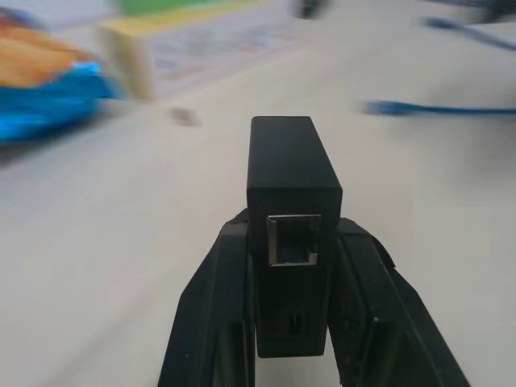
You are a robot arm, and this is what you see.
Before I do anything, I need to know how wide the small black box is.
approx. 1.9 cm
Need the small black box's length.
approx. 7.0 cm
What's the camera's distance to the small black box?
approx. 6.9 cm
